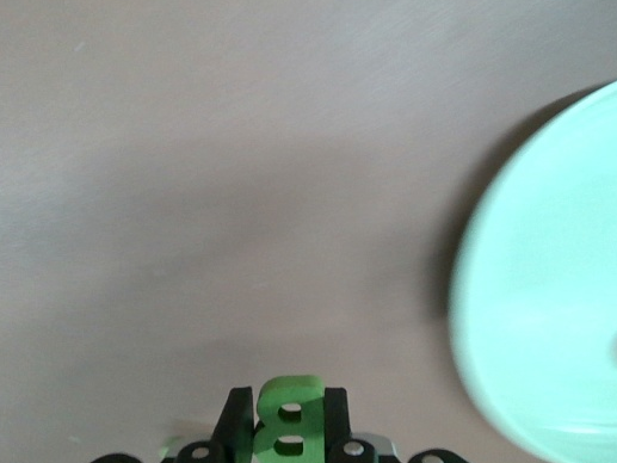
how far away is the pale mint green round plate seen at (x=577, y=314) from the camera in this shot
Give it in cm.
22.9

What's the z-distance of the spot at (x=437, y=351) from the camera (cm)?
23.6

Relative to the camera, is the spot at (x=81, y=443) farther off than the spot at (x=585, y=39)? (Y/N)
Y

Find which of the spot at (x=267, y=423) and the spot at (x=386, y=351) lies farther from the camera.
spot at (x=386, y=351)

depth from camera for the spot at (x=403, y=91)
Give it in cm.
20.9

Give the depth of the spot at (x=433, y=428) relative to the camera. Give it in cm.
24.7

